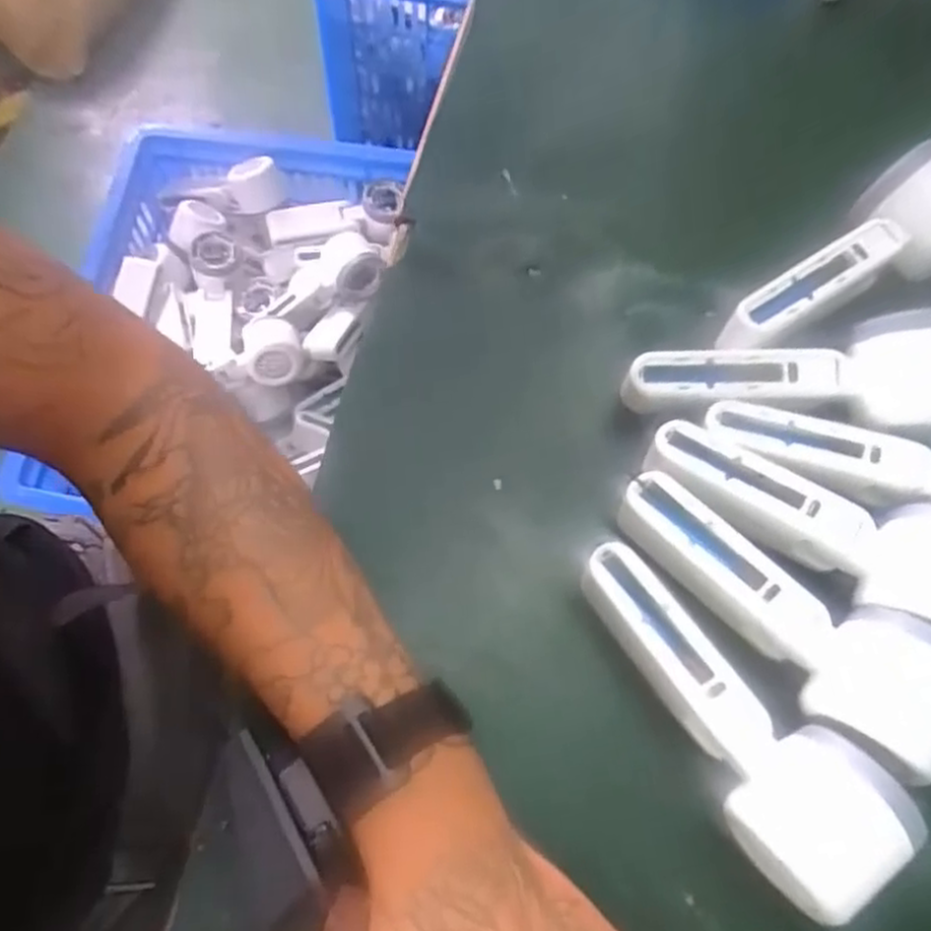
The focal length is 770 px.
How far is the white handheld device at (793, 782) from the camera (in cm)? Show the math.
Opposite edges: (582, 573), (904, 871)
Real size: about 19.2 cm
Apparent size = sqrt((904 - 582)^2 + (871 - 573)^2) = 439 px
Depth = focal length * real size / apparent size = 770 * 19.2 / 439 = 33.7 cm
